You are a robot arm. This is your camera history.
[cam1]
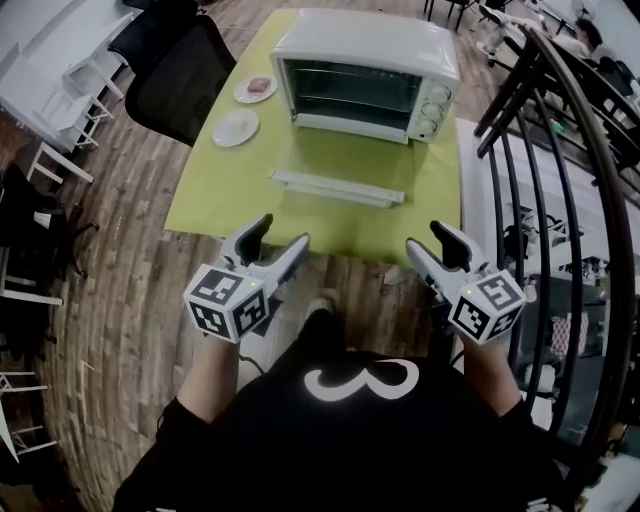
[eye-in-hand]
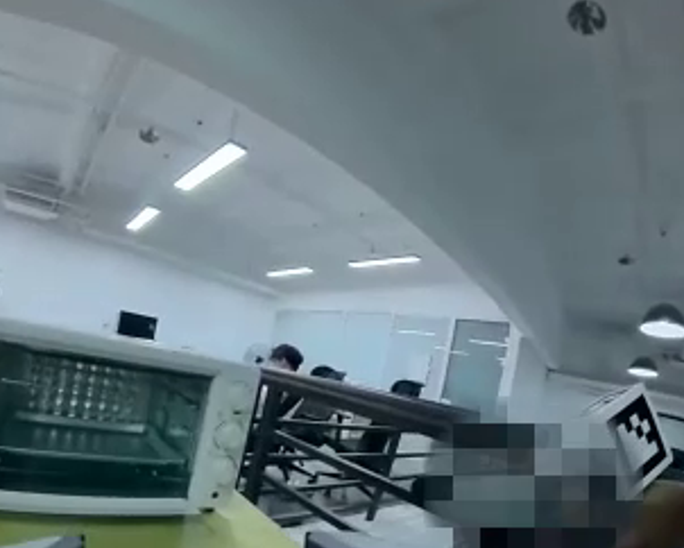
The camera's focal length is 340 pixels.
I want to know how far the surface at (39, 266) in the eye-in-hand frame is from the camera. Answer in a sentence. The surface at (39, 266) in the eye-in-hand frame is at a depth of 13.8 feet.
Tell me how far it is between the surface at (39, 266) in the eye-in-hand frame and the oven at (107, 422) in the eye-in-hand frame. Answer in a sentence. The oven at (107, 422) in the eye-in-hand frame lies at a distance from the surface at (39, 266) in the eye-in-hand frame of about 18.7 feet.
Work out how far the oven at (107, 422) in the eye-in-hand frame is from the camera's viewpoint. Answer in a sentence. Relative to the camera, the oven at (107, 422) in the eye-in-hand frame sits at a depth of 1.7 feet.
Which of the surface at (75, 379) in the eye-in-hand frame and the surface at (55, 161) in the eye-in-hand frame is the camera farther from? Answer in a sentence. Of the pair the surface at (75, 379) in the eye-in-hand frame and the surface at (55, 161) in the eye-in-hand frame, the one farther out is the surface at (55, 161) in the eye-in-hand frame.
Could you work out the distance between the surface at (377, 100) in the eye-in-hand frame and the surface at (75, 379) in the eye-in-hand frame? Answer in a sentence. The direct distance between the surface at (377, 100) in the eye-in-hand frame and the surface at (75, 379) in the eye-in-hand frame works out to 6.1 feet.
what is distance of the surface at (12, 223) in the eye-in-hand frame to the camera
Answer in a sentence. The camera depth at the surface at (12, 223) in the eye-in-hand frame is 13.0 feet.
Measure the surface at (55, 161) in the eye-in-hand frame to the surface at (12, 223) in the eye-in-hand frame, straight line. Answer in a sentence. From the surface at (55, 161) in the eye-in-hand frame to the surface at (12, 223) in the eye-in-hand frame it is 4.6 feet.
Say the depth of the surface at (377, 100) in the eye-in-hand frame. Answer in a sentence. Along the camera's viewing axis, the surface at (377, 100) in the eye-in-hand frame is 6.1 feet out.
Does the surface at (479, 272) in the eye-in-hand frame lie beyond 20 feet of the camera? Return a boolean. false
